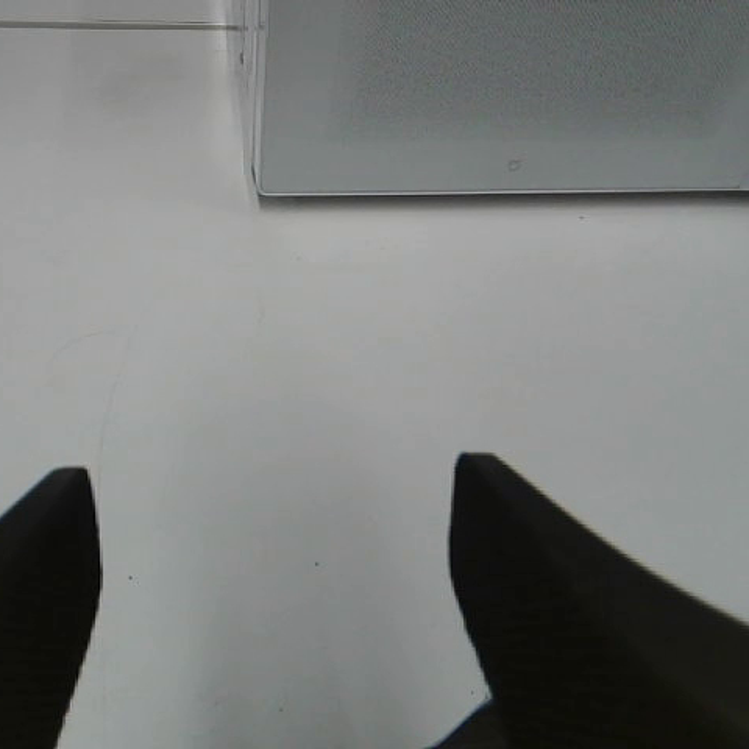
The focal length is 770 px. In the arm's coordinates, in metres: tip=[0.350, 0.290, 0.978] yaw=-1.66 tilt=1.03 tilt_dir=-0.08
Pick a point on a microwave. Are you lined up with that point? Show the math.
Microwave: pixel (512, 94)
Where the gripper would land if it went straight down: below the picture
Offset right in the picture: about 0.139 m
Offset up in the picture: about 0.340 m
Picture right, in the arm's axes = (cos(yaw), sin(yaw)) = (cos(-1.66), sin(-1.66)) = (-0.089, -0.996)
Picture up, in the arm's axes = (-sin(yaw), cos(yaw)) = (0.996, -0.089)
Move = offset right * picture right + offset up * picture up = 0.139 * (-0.089, -0.996) + 0.340 * (0.996, -0.089) = (0.326, -0.169) m
New position = tip + move = (0.350, 0.290) + (0.326, -0.169) = (0.676, 0.121) m
Distance to move = sqrt(0.326^2 + (-0.169)^2) = 0.367 m
Lined up (within 0.02 m)? 0.367 >= 0.02, so no
